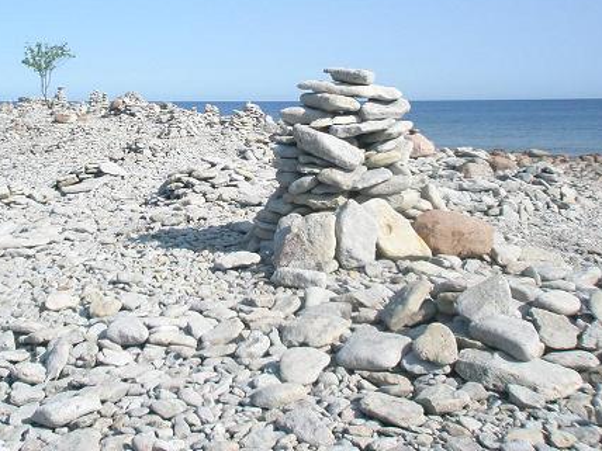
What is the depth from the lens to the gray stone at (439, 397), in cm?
486.3
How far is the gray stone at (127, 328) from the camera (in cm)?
627.3
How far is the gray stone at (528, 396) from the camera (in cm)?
483.2
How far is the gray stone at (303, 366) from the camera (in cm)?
553.9
